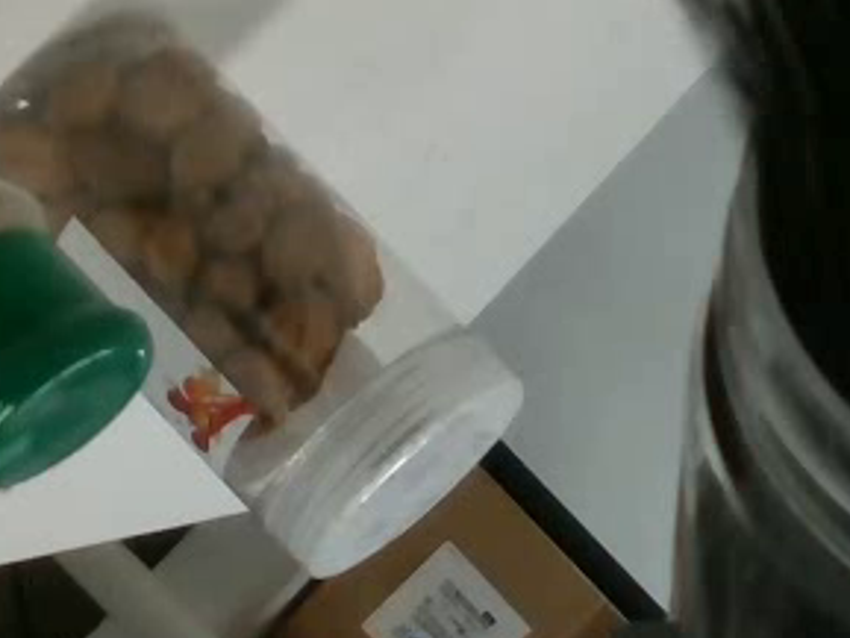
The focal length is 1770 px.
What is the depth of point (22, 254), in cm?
26.4
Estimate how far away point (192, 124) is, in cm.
39.3
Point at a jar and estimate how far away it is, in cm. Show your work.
Location: (360, 401)
Edges: (30, 59), (437, 501)
Apparent span = √((437 - 30)² + (501 - 59)²) = 601 px
Real span ≈ 13.0 cm
Distance = focal length × real span / apparent span = 1770 × 13.0 / 601 = 38.3 cm
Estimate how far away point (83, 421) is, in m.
0.278
